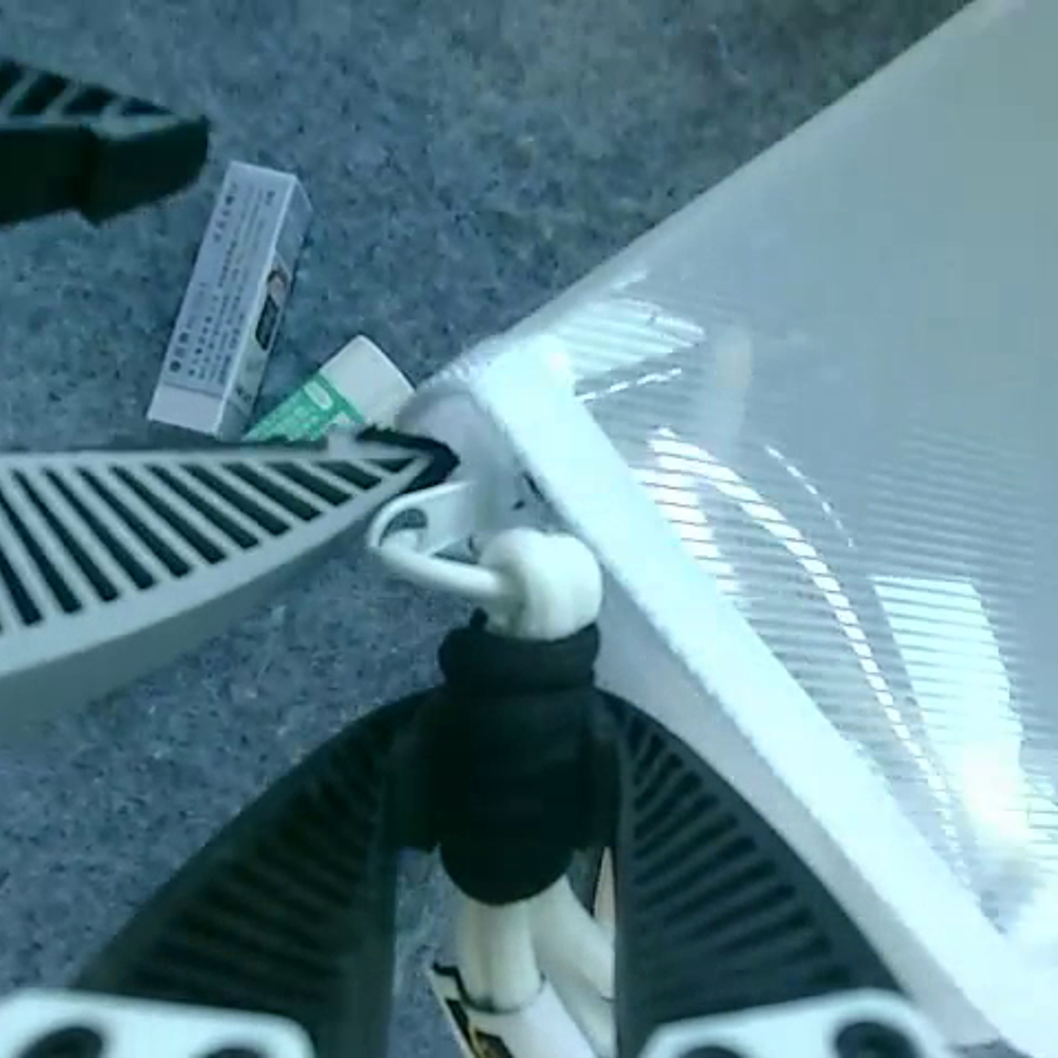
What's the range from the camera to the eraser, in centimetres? 21.5 centimeters
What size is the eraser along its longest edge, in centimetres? 6.1 centimeters
